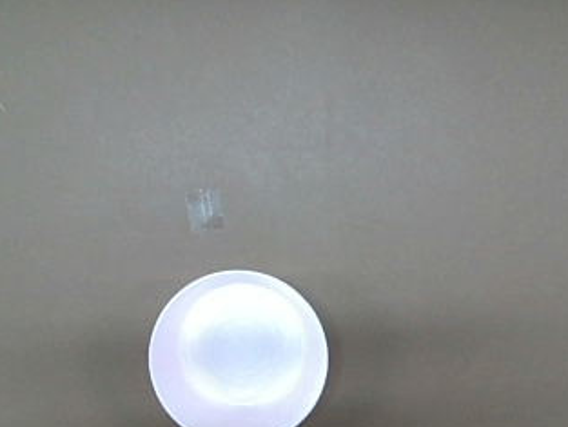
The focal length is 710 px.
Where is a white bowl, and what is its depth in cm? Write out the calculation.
Pixel: (236, 342)
Edge pixels: (149, 358), (327, 358)
Apparent size = 327 - 149 = 178 px
Real size ≈ 12.1 cm
Distance = focal length · real size / apparent size = 710 · 12.1 / 178 = 48.3 cm
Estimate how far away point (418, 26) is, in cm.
50.2
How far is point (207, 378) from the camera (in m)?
0.514
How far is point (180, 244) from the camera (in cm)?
50.9
